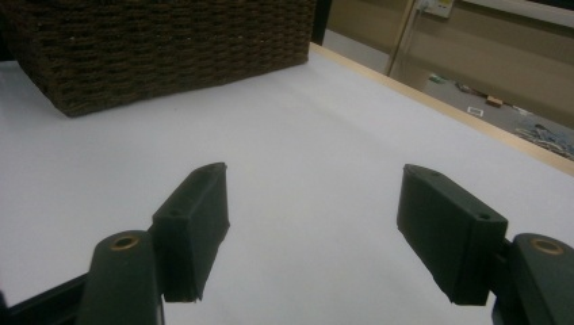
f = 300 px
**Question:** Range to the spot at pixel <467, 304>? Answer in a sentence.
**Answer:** In this image, the depth of the spot at pixel <467, 304> is roughly 2.9 in.

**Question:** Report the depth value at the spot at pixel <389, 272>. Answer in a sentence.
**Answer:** The depth of the spot at pixel <389, 272> is 8.3 in.

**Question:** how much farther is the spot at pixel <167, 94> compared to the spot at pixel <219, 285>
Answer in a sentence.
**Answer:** Subtracting the depth of the spot at pixel <219, 285> from that of the spot at pixel <167, 94> gives 7.0 in.

